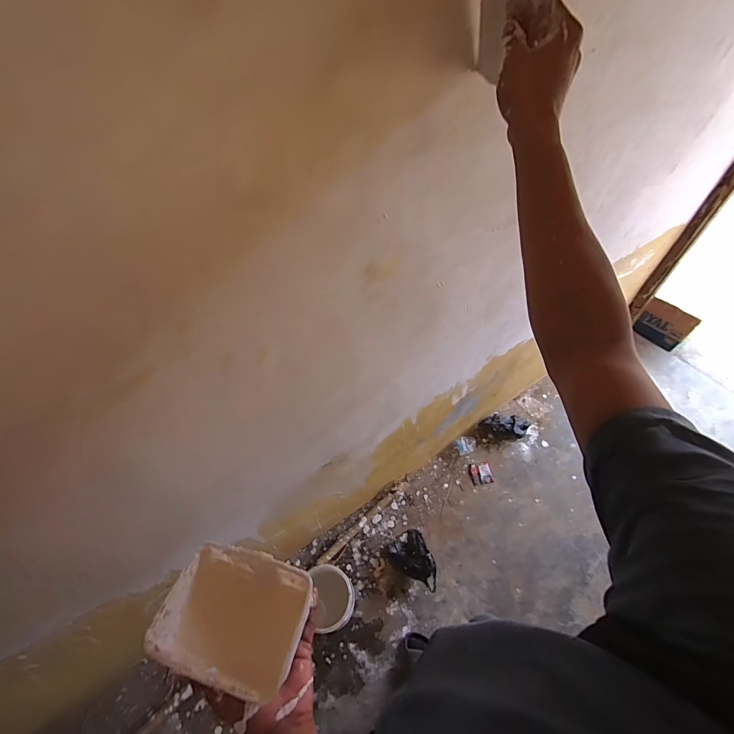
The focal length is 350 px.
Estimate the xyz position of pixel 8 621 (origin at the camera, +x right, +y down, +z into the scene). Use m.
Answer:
(-0.743, 0.526, 0.730)

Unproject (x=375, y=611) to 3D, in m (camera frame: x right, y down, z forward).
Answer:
(0.029, 0.865, 1.247)

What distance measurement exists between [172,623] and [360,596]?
1.024 metres

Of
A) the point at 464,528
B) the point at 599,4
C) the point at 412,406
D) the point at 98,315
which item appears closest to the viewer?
the point at 98,315

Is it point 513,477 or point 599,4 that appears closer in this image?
point 599,4

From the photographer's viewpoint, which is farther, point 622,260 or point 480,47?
point 622,260

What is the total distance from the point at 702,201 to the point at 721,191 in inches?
2.12

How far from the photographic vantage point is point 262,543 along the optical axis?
1.091 m

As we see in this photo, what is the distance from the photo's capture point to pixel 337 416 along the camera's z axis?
0.844m

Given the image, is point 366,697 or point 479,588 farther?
point 479,588

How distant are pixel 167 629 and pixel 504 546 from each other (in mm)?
1271

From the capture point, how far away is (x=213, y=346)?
0.507m

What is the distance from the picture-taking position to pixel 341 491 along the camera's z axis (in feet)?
4.048

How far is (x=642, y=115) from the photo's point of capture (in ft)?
2.341

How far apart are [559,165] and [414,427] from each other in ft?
3.083

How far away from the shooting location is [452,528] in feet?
4.661

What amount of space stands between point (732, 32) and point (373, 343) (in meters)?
0.951

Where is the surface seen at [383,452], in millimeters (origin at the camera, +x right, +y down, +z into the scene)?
(55, 282, 1170)

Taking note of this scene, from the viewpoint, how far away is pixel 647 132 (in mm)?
758

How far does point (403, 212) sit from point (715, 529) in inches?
19.56

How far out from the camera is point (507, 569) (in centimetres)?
131.4

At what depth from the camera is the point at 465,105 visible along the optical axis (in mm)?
469

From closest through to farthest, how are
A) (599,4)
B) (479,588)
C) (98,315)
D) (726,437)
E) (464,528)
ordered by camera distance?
(98,315) → (599,4) → (479,588) → (464,528) → (726,437)
